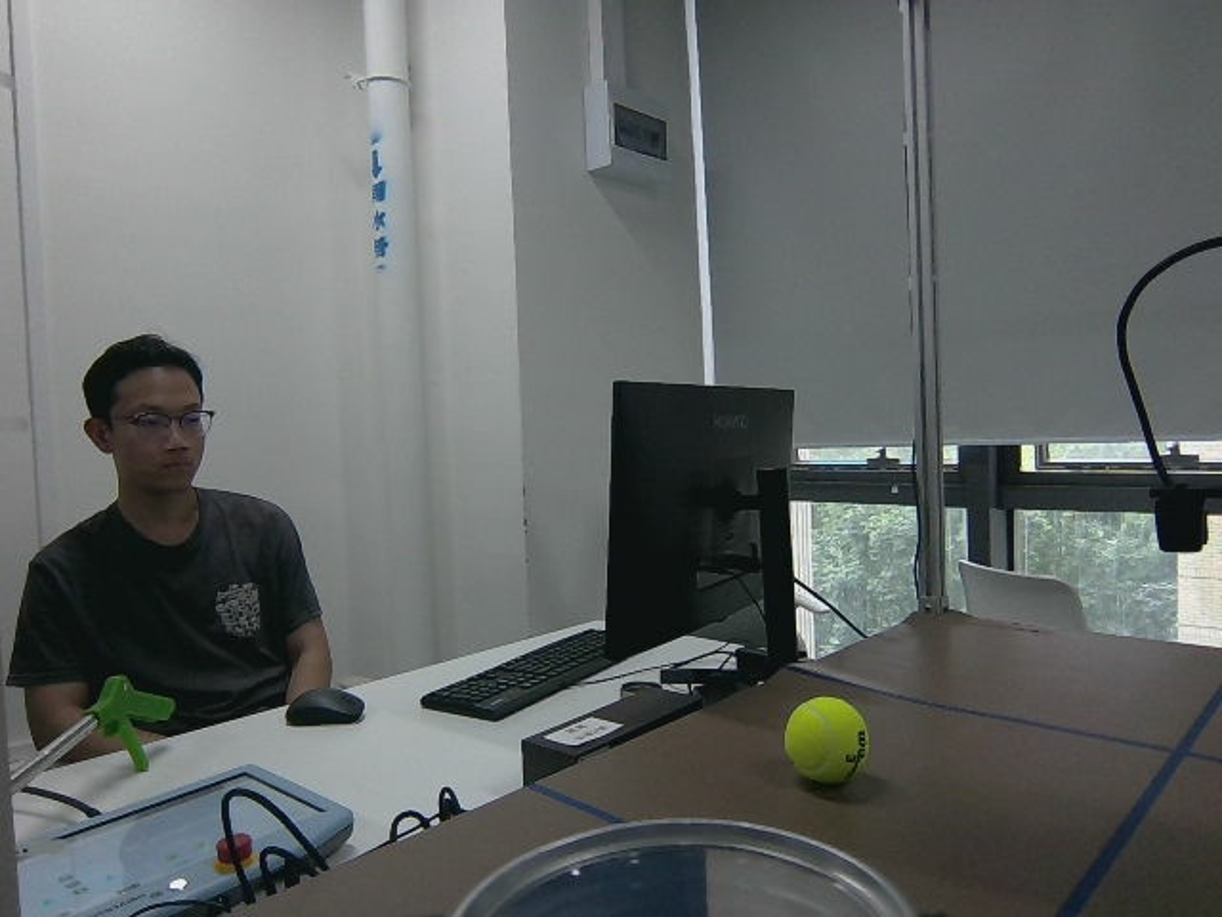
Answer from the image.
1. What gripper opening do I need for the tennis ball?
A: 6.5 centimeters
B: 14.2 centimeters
A: 6.5 centimeters
